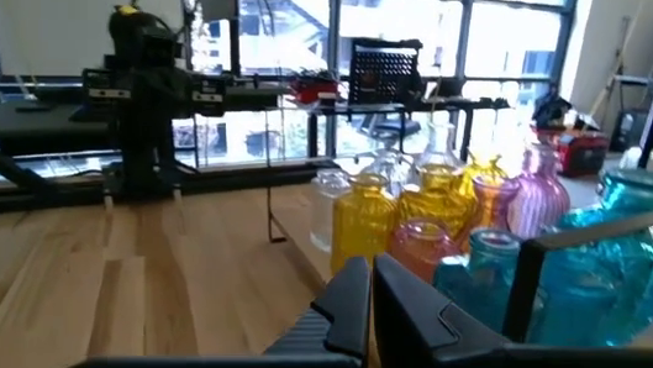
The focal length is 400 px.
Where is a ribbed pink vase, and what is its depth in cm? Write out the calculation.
Position in the image: (540, 204)
Edges: (520, 187), (569, 200)
Span in pixels = sqrt((569 - 520)**2 + (200 - 187)**2) = 51 px
Actual span ~ 3.9 cm
Distance = focal length * actual span / span in pixels = 400 * 3.9 / 51 = 30.6 cm
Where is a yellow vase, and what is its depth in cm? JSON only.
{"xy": [430, 201], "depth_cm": 37.9}
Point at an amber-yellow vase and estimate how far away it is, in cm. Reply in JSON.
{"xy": [364, 208], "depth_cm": 34.9}
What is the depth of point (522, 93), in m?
4.326
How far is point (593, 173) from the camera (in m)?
4.393
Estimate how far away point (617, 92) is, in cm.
449.1
